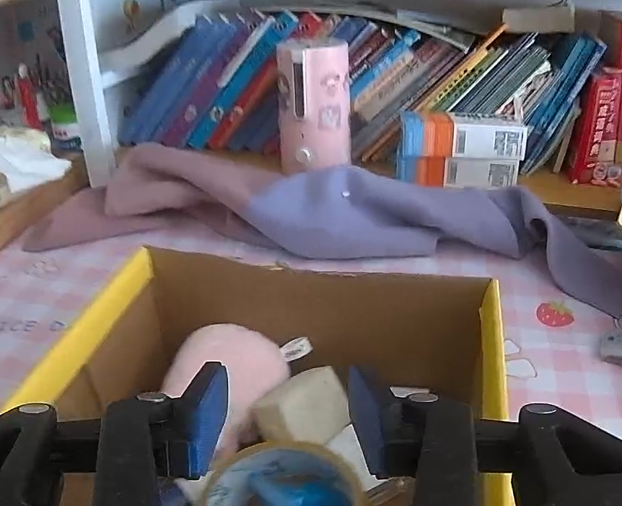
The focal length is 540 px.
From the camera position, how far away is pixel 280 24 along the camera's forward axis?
639 mm

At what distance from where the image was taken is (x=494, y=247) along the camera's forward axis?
552 millimetres

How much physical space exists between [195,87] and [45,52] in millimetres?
477

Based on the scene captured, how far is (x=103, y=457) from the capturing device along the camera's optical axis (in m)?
0.07

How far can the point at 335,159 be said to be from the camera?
24.77 inches

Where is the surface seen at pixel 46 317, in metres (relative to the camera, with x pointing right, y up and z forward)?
(-0.263, -0.065, 0.491)

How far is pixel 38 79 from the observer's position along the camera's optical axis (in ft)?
2.99

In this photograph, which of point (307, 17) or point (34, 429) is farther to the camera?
point (307, 17)

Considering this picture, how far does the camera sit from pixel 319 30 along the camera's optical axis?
631mm

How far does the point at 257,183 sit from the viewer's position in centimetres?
57.8

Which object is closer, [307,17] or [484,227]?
[484,227]

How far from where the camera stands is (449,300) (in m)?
0.33

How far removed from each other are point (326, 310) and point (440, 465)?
284mm

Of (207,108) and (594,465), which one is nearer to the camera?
(594,465)

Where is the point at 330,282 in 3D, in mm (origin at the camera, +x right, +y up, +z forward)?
(13, -19, 346)

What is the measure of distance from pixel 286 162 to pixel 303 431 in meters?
0.40

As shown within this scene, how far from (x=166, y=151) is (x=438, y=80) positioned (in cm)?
34.2
